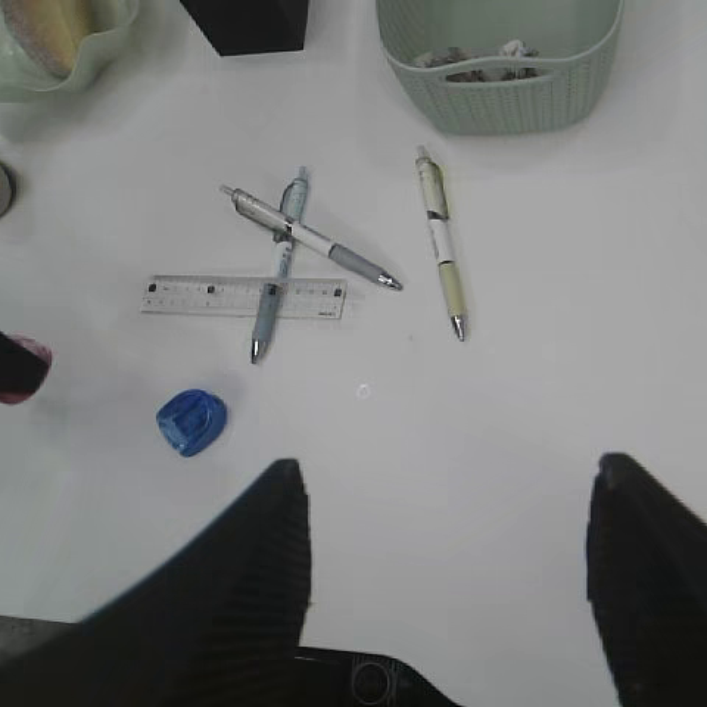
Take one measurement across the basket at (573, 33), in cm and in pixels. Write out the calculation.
Actual size ≈ 13.3 cm
Edge pixels: (392, 67), (610, 67)
Size in pixels = 610 - 392 = 218 px
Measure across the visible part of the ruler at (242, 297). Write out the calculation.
Actual size ≈ 2.8 cm
Edge pixels: (242, 315), (243, 277)
Size in pixels = √((243 - 242)² + (315 - 277)²) = 38 px
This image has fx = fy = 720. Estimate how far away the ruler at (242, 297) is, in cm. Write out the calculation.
Depth = focal length · actual size / size in pixels = 720 · 2.8 / 38 = 53.1 cm
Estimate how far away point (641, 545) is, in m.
0.093
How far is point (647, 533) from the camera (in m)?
0.091
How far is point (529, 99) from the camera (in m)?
0.458
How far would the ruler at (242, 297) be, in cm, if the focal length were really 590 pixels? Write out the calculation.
Depth = focal length · actual size / size in pixels = 590 · 2.8 / 38 = 43.5 cm
